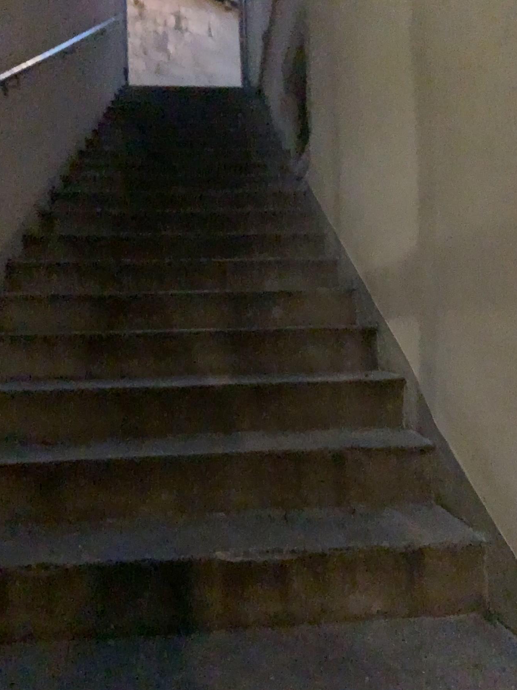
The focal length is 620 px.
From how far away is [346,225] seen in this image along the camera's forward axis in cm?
301

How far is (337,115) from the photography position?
10.2 feet

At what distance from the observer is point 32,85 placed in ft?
11.1

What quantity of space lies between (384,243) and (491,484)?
3.82 ft

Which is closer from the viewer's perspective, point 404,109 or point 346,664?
point 346,664

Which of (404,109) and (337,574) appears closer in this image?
(337,574)

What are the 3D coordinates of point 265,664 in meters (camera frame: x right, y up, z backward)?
(0.01, -0.67, -1.30)

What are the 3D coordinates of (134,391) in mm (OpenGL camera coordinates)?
(-430, -161, -2150)

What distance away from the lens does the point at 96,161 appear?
15.6ft

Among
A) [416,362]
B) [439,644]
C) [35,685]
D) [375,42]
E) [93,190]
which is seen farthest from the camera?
[93,190]

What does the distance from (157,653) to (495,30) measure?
158cm

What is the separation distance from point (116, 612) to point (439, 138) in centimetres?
153

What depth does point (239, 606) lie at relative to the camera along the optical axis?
1.48 meters

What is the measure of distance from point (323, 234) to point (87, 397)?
194 cm

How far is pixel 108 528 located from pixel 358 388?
1.00 m

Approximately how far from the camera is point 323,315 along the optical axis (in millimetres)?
2686

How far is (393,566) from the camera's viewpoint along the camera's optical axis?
1.51 metres

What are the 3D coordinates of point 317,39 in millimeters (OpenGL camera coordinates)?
(338, 1752, -3568)

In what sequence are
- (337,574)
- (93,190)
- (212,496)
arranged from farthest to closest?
1. (93,190)
2. (212,496)
3. (337,574)

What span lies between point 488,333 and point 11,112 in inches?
100

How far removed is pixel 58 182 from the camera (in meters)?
4.23

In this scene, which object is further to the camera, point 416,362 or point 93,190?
point 93,190

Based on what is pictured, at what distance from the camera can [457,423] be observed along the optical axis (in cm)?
169
